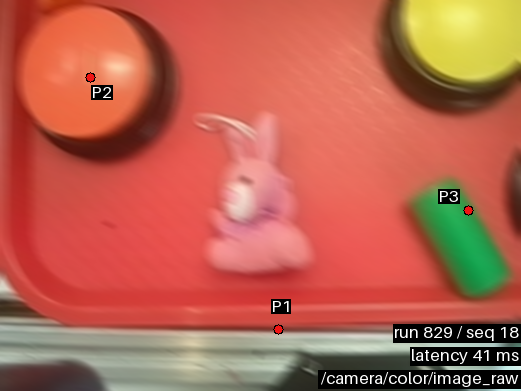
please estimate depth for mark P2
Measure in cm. Approx. 27.8 centimeters
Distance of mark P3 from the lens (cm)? Approx. 26.4 centimeters
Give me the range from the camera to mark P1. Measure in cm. Approx. 28.6 centimeters
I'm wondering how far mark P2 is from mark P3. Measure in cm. Approx. 21.2 centimeters
